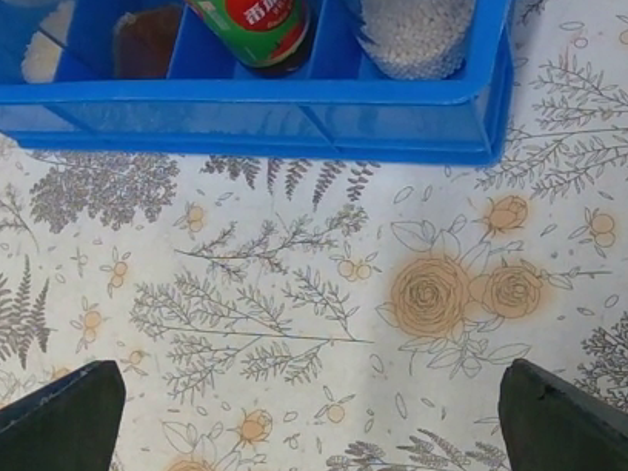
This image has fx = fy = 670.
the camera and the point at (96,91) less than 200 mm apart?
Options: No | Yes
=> No
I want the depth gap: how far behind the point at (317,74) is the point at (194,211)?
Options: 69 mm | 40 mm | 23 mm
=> 69 mm
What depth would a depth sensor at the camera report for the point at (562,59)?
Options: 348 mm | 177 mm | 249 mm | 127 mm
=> 348 mm
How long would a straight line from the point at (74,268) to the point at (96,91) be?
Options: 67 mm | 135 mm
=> 135 mm
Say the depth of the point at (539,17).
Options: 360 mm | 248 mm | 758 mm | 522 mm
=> 360 mm
